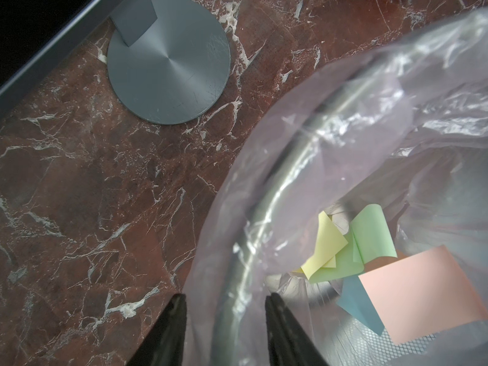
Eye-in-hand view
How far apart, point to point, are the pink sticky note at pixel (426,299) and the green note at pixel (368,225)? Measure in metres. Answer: 0.070
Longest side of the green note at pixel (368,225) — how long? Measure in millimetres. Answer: 48
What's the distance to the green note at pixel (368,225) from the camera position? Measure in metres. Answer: 0.218
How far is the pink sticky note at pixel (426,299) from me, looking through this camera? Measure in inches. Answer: 6.7
